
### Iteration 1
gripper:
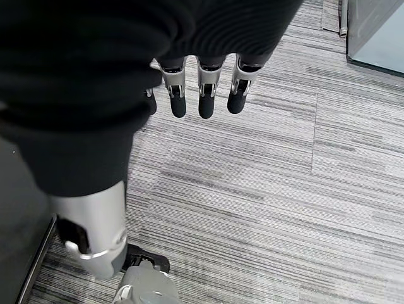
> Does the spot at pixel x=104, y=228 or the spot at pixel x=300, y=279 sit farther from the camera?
the spot at pixel x=300, y=279
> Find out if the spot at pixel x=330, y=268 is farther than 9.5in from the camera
yes
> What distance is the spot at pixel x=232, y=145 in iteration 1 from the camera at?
25.5in
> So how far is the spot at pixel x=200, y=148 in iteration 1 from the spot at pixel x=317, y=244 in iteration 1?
16.9in

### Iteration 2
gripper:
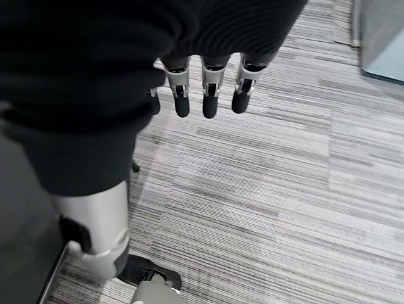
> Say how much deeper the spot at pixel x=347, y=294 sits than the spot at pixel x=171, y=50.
17.0in
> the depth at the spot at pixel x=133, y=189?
24.6in
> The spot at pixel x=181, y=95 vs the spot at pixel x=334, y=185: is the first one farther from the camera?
no
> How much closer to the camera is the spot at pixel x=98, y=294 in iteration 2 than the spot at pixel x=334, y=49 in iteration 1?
9.0in
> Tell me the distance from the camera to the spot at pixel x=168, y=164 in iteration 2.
25.5in
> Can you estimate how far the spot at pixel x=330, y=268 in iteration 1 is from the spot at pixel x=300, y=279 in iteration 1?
3.6in
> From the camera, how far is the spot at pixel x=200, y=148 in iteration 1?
25.3in
